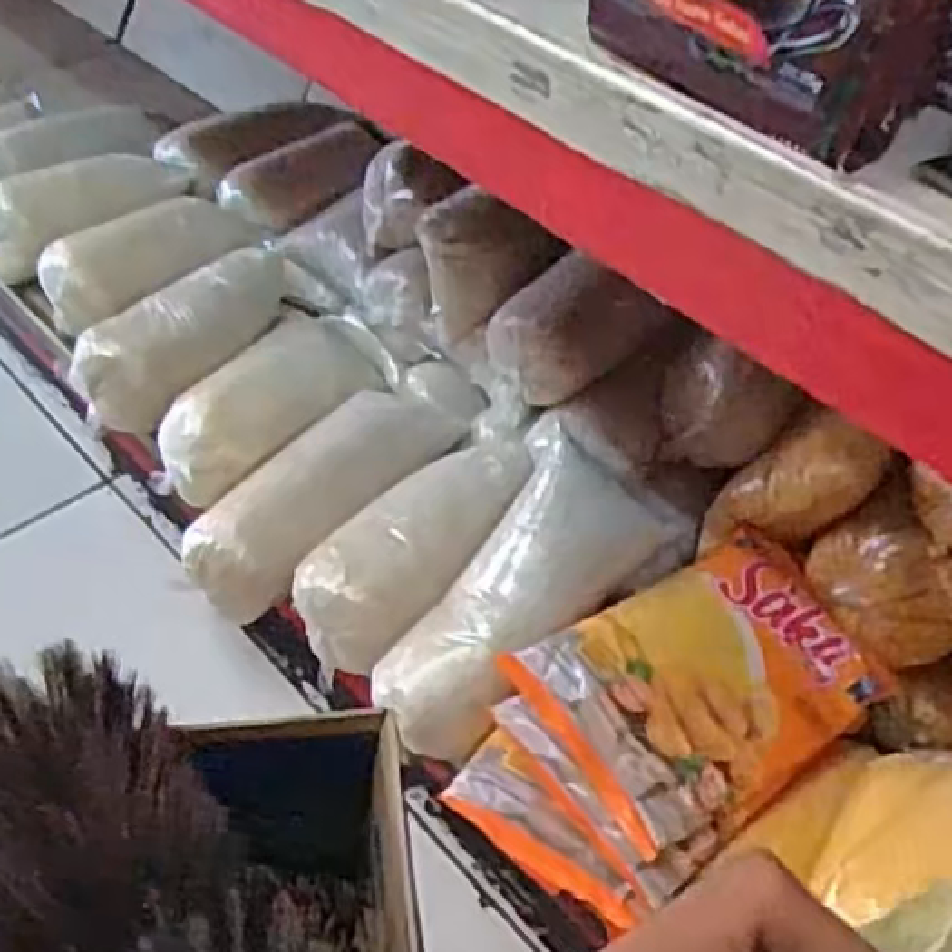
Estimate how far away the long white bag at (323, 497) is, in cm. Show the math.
Edge pixels: (208, 600), (433, 402)
Actual size ≈ 20.7 cm
Size in the image = √((433 - 208)² + (600 - 402)²) = 300 px
Focal length ≈ 1080 px
Distance from the camera = focal length × actual size / size in the image = 1080 × 20.7 / 300 = 74.5 cm
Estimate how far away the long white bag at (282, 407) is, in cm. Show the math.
Edge pixels: (163, 476), (374, 333)
Actual size ≈ 19.2 cm
Size in the image = √((374 - 163)² + (476 - 333)²) = 255 px
Distance from the camera = focal length × actual size / size in the image = 1080 × 19.2 / 255 = 81.3 cm
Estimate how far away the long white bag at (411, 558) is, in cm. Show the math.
Edge pixels: (516, 441), (313, 653)
Actual size ≈ 19.2 cm
Size in the image = √((516 - 313)² + (653 - 441)²) = 294 px
Distance from the camera = focal length × actual size / size in the image = 1080 × 19.2 / 294 = 70.5 cm
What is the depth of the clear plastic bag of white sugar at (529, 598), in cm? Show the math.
Edge pixels: (620, 472), (411, 752)
Actual size ≈ 21.7 cm
Size in the image = √((620 - 411)² + (752 - 472)²) = 349 px
Distance from the camera = focal length × actual size / size in the image = 1080 × 21.7 / 349 = 67.2 cm
